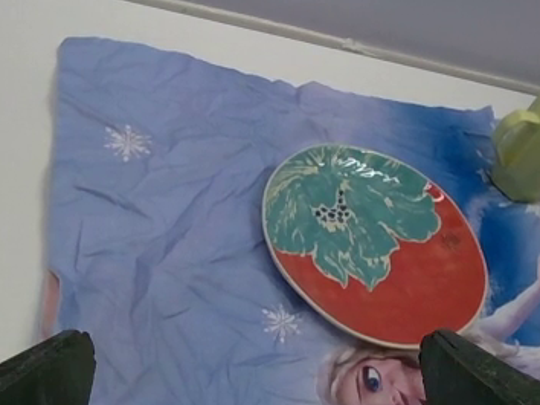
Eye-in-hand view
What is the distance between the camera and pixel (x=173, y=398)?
Pixel (x=173, y=398) sits about 0.376 metres away.
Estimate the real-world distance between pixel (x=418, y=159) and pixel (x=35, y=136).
Somewhere around 0.371 metres.
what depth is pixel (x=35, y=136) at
About 0.490 metres from the camera.
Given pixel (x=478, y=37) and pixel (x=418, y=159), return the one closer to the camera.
I'd say pixel (x=418, y=159).
